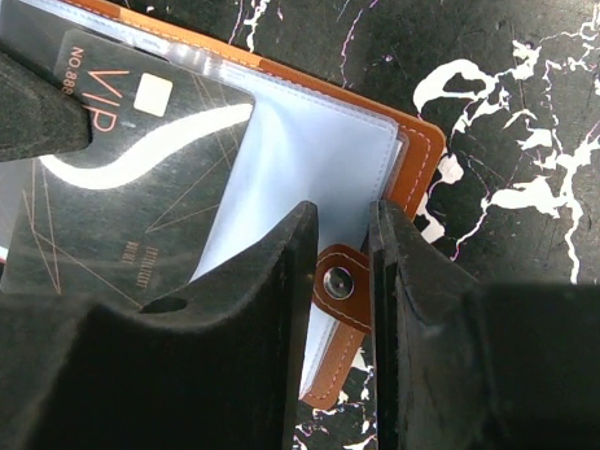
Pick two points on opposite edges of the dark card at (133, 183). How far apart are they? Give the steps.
Real size ≈ 5.6 cm
Edge pixels: (39, 159), (218, 206)
Size in pixels = sqrt((218 - 39)^2 + (206 - 159)^2) = 185 px
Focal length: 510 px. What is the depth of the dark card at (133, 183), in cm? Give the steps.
Depth = focal length * real size / size in pixels = 510 * 5.6 / 185 = 15.4 cm
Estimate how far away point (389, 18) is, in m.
0.138
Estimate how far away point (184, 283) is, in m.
0.168
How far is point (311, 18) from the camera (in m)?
0.142
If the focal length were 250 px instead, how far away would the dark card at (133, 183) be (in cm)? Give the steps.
Depth = focal length * real size / size in pixels = 250 * 5.6 / 185 = 7.6 cm
